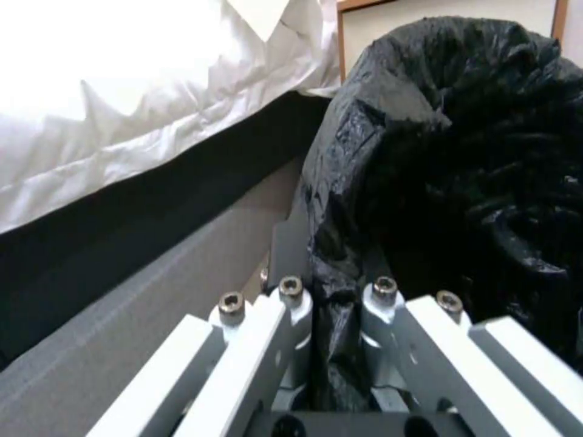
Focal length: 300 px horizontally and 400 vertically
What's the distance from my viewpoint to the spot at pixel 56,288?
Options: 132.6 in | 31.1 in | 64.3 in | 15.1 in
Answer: 15.1 in
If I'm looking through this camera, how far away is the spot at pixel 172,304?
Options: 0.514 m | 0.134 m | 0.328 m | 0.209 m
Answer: 0.514 m
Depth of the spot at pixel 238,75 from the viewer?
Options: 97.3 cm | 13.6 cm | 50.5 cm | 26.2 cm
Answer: 50.5 cm
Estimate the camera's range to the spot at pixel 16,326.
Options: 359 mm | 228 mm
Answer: 359 mm
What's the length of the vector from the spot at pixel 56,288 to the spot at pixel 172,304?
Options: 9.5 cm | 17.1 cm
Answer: 17.1 cm
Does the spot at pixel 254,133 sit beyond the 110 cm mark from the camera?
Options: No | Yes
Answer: No
